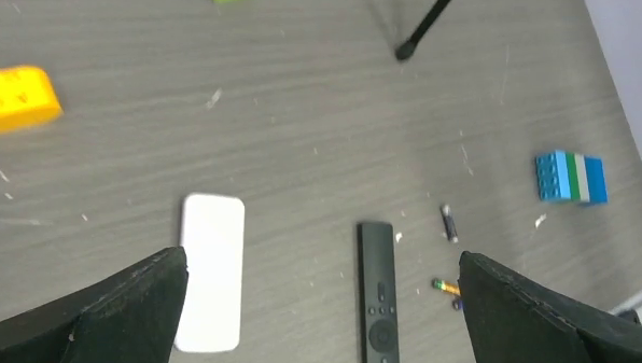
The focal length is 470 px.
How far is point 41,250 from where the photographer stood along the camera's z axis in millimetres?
364

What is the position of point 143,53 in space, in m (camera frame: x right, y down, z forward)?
(-0.164, -0.118, 0.437)

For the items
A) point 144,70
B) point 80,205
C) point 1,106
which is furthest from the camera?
point 144,70

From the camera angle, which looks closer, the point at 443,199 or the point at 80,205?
the point at 80,205

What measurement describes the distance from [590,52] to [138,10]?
0.69m

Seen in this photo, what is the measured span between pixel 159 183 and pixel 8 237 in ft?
0.40

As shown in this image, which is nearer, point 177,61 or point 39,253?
point 39,253

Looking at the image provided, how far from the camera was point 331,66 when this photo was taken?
1.724 feet

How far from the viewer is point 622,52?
0.77 m

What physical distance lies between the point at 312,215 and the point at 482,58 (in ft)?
1.15

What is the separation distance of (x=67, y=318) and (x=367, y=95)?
481mm

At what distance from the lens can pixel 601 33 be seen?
78.9 centimetres

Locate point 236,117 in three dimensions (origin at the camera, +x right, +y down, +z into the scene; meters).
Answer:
(-0.083, -0.062, 0.462)

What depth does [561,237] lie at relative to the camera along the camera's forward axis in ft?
2.06

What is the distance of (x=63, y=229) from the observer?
0.37m

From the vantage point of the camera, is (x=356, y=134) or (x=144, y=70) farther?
(x=356, y=134)

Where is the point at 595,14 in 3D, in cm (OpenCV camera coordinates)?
(47.0, -28.6, 79.2)

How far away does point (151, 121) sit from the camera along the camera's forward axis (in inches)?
16.73

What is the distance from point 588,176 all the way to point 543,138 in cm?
7.9

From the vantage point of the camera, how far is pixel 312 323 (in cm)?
44.5

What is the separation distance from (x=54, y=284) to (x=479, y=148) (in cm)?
49.2

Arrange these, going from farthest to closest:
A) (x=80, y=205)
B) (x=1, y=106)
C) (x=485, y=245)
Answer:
1. (x=485, y=245)
2. (x=80, y=205)
3. (x=1, y=106)

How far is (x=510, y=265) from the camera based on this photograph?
57.3 centimetres
